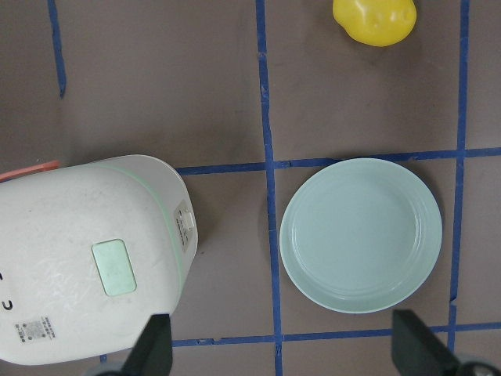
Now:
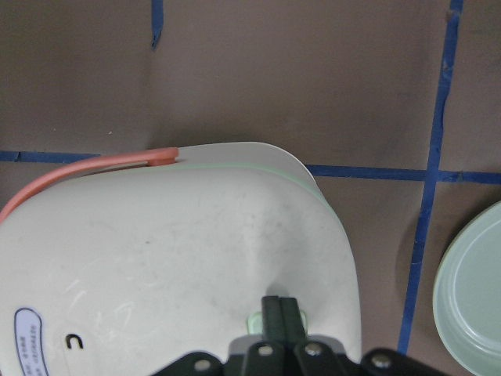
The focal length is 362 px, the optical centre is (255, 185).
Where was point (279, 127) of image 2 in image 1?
[157, 143]
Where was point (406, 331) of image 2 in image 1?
[276, 282]
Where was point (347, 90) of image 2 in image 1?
[200, 112]
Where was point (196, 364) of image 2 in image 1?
on the gripper
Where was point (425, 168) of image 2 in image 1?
[264, 160]
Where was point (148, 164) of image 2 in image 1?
[40, 171]
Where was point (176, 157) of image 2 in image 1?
[58, 166]
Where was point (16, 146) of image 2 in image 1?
out of view
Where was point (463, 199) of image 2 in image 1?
[295, 179]
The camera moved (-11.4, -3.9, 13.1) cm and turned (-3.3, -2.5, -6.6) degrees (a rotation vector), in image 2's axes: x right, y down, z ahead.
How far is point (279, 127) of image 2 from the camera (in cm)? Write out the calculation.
Match in image 1: (157, 143)
Lens distortion: small
Without the rotation = (157, 143) rotated by (3.3, 2.5, 6.6) degrees = (180, 112)
Parallax in x = 180 - 279 = -99 px
Pixels from centre = 180 - 255 = -75 px
Depth = (focal length * move right - pixels from centre * move ahead) / parallax = (362 * (-11.4) - (-75) * 13.1) / (-99) = (-4126.8 - (-982.5)) / (-99) = -3144.3 / (-99) = 31.8 cm
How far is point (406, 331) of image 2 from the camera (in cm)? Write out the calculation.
Match in image 1: (276, 282)
Lens distortion: small
Without the rotation = (276, 282) rotated by (3.3, 2.5, 6.6) degrees = (281, 263)
Parallax in x = 281 - 406 = -125 px
Pixels from centre = 281 - 255 = 26 px
Depth = (focal length * move right - pixels from centre * move ahead) / parallax = (362 * (-11.4) - 26 * 13.1) / (-125) = (-4126.8 - 340.6) / (-125) = -4467.4 / (-125) = 35.7 cm
